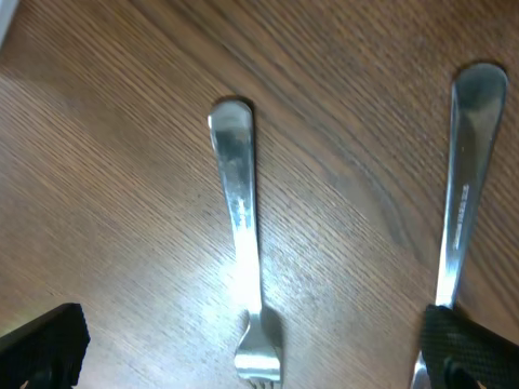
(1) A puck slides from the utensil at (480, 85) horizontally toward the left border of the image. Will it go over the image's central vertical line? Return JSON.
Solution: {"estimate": "yes"}
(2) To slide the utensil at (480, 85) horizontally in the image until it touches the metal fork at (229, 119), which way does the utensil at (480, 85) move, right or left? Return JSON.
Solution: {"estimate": "left"}
